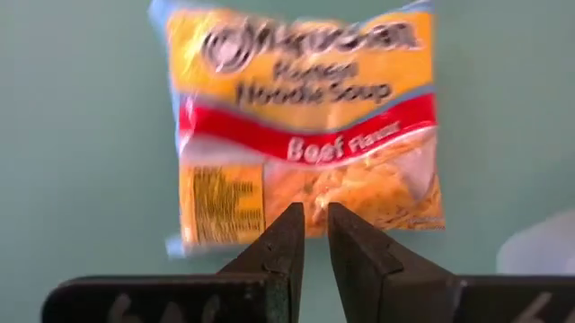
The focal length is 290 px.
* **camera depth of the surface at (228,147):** 141 millimeters
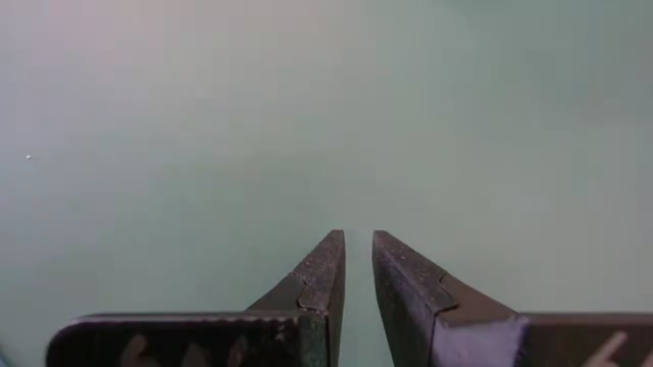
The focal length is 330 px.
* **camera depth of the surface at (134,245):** 134 millimeters
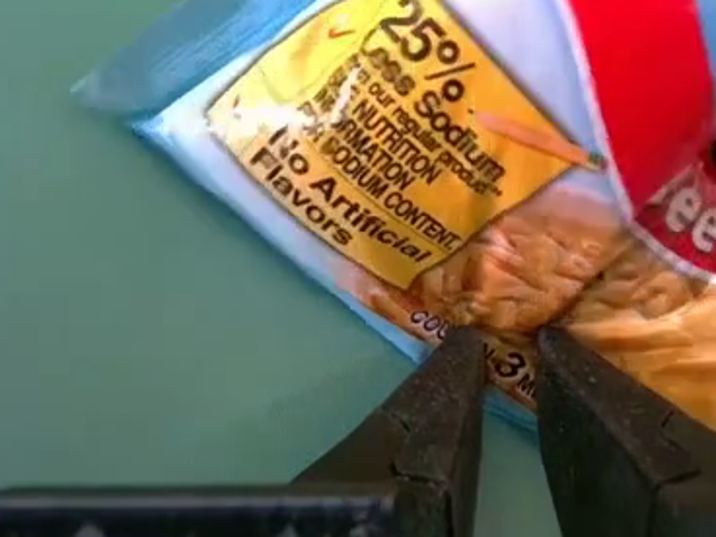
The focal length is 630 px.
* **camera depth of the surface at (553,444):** 88 millimeters
